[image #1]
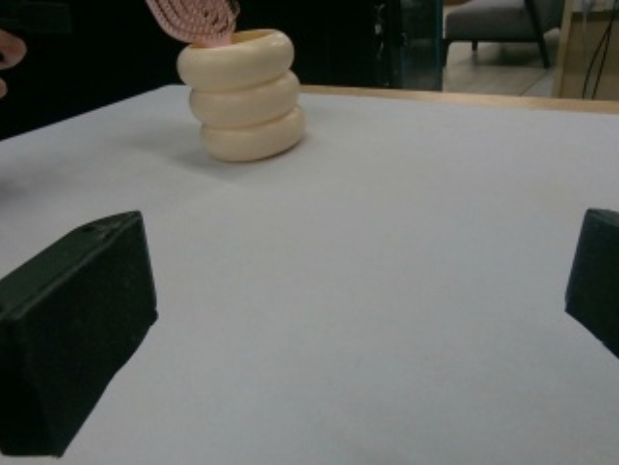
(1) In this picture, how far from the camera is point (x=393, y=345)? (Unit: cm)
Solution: 18.3
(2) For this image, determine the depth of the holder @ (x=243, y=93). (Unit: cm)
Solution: 35.5
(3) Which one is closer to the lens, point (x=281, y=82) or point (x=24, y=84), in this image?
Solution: point (x=281, y=82)
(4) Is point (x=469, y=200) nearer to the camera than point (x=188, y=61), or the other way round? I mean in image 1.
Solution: point (x=469, y=200)
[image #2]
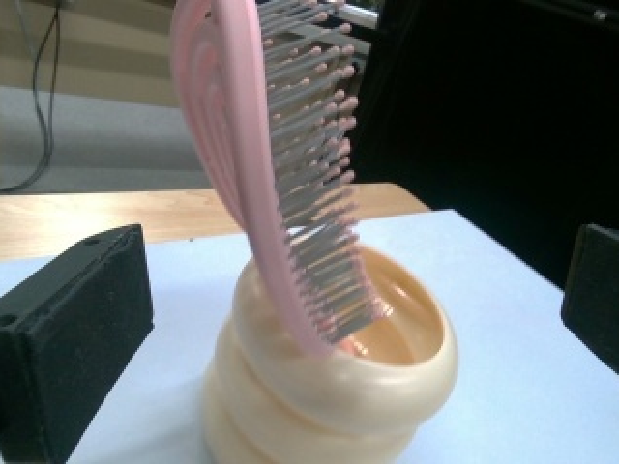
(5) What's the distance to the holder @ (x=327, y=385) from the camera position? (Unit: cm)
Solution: 14.7
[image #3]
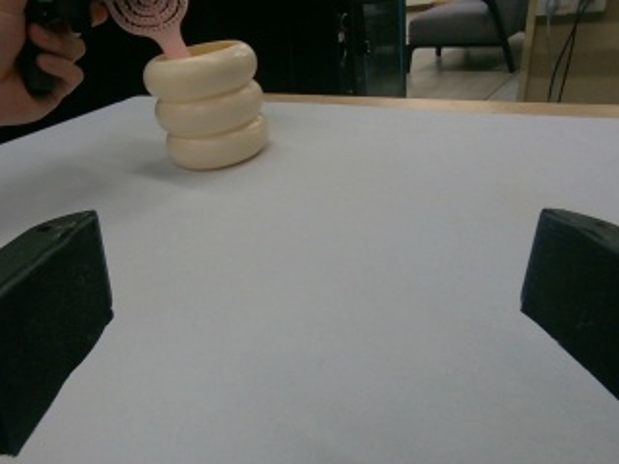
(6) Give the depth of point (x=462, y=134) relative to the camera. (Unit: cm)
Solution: 38.0
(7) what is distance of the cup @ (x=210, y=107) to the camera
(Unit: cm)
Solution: 35.7
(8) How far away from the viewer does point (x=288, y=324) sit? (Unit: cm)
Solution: 20.7
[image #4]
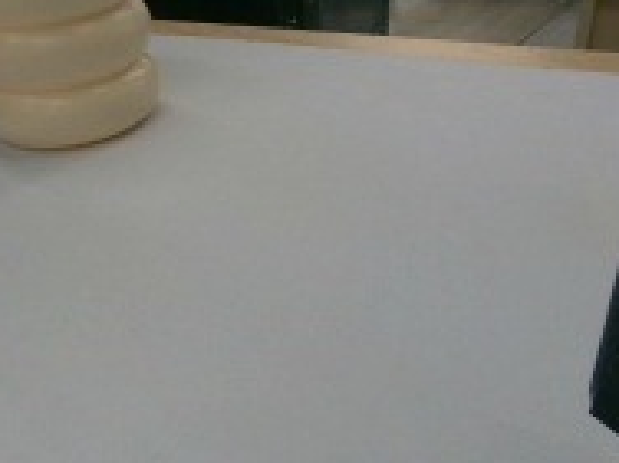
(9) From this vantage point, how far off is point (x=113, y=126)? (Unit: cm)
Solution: 37.5
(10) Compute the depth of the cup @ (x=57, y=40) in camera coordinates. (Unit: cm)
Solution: 34.3
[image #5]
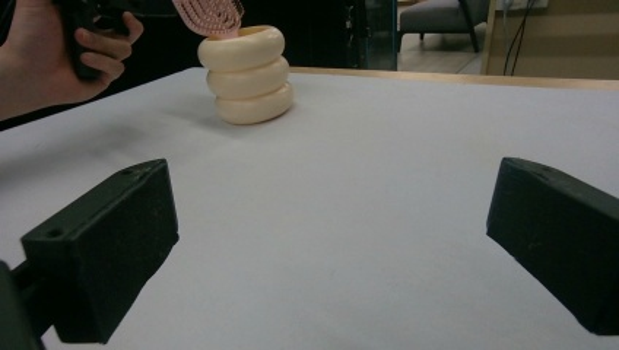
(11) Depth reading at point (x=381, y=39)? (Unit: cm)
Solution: 182.9
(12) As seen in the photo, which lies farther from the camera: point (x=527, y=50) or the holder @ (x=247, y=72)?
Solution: point (x=527, y=50)
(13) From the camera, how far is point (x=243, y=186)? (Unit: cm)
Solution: 27.5
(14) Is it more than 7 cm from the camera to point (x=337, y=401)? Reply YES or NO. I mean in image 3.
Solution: YES
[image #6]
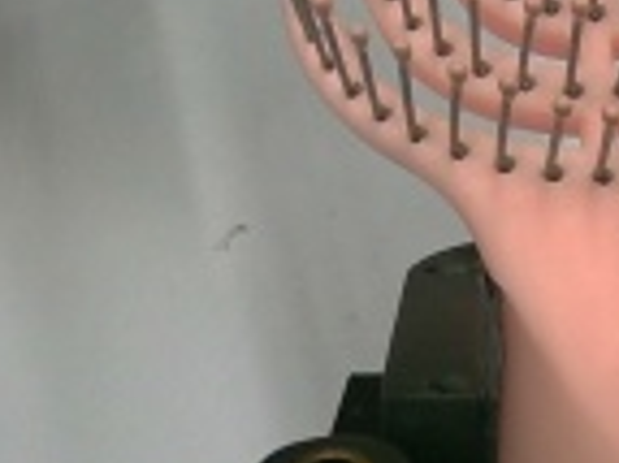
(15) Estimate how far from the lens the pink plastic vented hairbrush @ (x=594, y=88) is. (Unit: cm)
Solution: 9.6
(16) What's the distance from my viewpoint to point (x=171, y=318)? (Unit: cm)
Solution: 22.0
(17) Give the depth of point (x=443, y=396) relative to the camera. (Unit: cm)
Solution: 7.5
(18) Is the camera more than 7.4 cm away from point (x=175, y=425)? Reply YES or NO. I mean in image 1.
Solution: YES
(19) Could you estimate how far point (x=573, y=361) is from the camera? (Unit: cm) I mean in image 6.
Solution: 9.4
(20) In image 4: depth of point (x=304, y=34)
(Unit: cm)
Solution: 60.1
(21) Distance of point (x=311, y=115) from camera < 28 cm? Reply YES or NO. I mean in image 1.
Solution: NO
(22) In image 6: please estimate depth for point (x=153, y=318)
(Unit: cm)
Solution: 22.1
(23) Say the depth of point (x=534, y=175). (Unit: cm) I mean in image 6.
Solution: 9.9
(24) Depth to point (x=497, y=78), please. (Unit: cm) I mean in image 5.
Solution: 44.2
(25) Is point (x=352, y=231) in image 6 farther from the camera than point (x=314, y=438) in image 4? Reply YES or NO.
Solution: YES
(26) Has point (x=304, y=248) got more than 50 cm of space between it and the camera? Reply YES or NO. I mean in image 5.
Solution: NO
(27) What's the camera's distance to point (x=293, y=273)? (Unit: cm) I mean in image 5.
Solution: 18.5
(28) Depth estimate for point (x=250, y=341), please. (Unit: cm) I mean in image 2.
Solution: 16.0
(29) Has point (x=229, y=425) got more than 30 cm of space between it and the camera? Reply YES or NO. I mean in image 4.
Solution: NO
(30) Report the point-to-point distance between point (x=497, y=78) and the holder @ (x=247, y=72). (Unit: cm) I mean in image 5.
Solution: 34.4
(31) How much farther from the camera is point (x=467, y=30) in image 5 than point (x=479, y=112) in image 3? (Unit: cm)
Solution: 254.2
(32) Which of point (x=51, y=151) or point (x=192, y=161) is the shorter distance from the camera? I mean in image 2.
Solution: point (x=51, y=151)
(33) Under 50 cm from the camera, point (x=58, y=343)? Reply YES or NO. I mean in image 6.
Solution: YES
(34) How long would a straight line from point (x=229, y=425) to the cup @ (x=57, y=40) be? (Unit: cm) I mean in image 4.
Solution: 23.2
